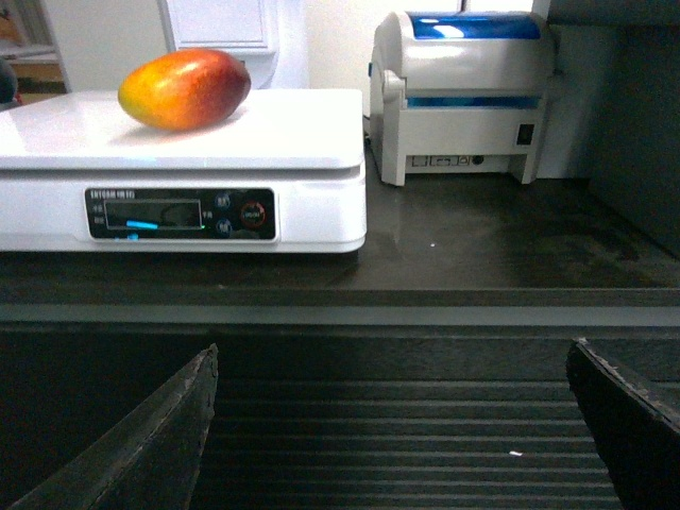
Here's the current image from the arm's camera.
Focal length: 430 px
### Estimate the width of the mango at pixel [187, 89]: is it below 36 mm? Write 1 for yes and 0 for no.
0

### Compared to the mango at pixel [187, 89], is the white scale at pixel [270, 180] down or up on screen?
Down.

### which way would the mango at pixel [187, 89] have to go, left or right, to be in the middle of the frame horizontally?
Right.

